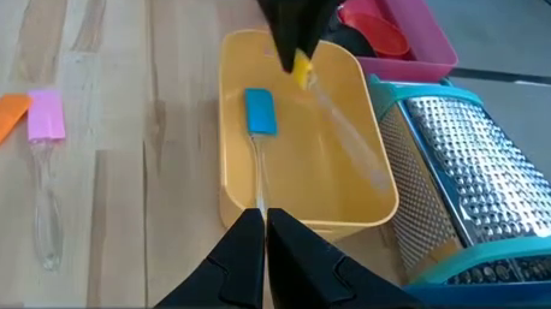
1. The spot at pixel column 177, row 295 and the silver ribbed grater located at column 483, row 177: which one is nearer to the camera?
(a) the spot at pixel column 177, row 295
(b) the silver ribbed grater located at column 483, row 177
a
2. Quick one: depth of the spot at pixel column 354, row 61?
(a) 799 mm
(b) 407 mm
b
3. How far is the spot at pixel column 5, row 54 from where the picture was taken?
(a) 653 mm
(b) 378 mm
b
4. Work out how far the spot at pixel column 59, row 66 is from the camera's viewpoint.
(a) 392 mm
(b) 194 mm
a
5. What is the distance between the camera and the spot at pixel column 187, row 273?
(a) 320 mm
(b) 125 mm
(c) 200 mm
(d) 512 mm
a
